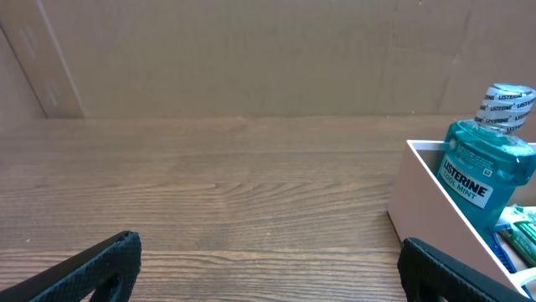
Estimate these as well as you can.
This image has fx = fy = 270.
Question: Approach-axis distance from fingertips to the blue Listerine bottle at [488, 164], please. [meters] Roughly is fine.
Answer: 0.13 m

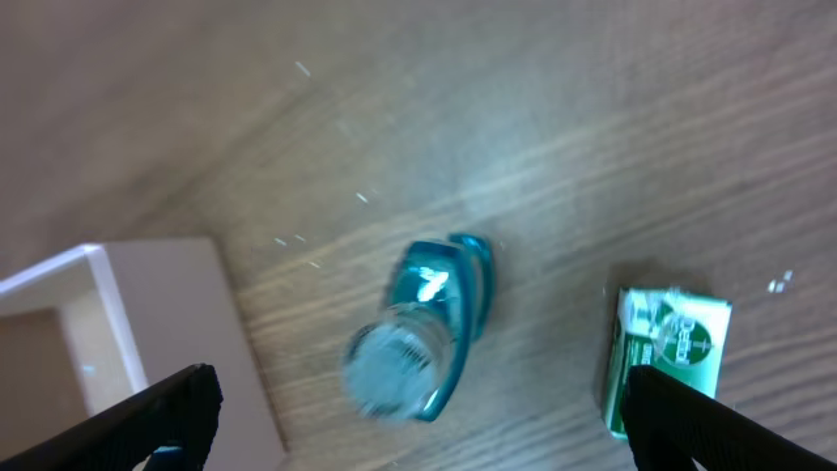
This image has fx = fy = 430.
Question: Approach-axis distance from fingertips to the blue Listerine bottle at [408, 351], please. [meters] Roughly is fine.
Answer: 0.03 m

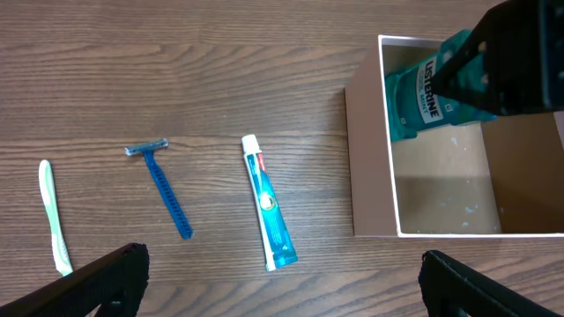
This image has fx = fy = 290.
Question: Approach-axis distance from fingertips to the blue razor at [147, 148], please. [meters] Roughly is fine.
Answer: 0.21 m

